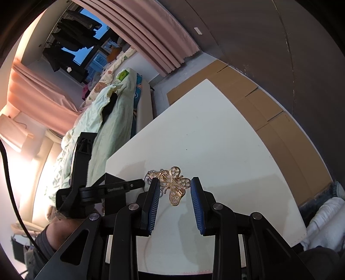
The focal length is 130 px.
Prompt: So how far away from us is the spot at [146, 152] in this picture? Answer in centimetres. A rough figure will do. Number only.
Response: 32

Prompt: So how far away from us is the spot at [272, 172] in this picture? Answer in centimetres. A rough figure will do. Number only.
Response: 13

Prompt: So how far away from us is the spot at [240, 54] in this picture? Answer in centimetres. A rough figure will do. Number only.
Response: 63

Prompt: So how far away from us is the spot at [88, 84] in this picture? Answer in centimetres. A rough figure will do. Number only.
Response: 189

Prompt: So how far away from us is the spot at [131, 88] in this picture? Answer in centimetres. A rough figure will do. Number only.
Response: 105

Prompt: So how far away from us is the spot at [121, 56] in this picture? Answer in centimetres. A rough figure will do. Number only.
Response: 134

